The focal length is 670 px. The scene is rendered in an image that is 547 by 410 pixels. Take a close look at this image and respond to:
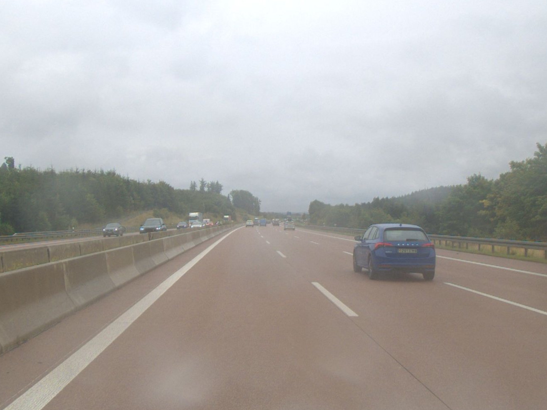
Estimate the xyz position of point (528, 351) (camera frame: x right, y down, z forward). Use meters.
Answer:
(3.07, 1.69, 8.14)

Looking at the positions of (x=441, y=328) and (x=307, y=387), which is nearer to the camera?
(x=307, y=387)

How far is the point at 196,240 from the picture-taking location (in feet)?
135

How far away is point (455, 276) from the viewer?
1913 centimetres

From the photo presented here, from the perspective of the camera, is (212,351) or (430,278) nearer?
(212,351)

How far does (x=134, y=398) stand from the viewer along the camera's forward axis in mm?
5665

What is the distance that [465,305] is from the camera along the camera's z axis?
12575 mm

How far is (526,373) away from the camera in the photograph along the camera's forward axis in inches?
272

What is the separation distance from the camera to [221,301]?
1256 centimetres

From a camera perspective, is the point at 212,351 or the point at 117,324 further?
the point at 117,324

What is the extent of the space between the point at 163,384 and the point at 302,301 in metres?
6.91

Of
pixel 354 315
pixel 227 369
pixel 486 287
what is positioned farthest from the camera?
pixel 486 287

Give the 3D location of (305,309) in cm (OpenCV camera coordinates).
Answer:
(56, 173, 1166)

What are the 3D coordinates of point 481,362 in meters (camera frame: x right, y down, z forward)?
(2.31, 1.67, 7.51)

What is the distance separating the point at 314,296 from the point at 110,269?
4.52 metres

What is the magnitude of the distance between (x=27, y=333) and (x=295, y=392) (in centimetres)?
403

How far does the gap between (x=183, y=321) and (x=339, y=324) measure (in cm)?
231

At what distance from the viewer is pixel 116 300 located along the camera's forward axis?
12.5 m

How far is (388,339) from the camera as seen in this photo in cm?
875

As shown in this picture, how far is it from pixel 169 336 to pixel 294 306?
3685 mm

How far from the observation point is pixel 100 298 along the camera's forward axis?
497 inches

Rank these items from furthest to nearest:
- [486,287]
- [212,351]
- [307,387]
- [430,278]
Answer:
[430,278]
[486,287]
[212,351]
[307,387]

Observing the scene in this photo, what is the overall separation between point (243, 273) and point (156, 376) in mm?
12952
